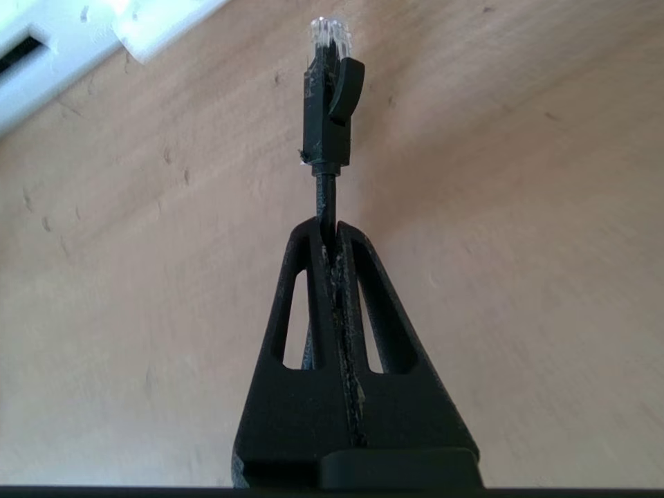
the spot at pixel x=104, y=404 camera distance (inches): 6
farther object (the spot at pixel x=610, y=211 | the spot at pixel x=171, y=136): spot at pixel x=171, y=136
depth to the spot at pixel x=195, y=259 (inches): 6
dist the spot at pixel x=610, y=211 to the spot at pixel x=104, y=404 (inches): 7
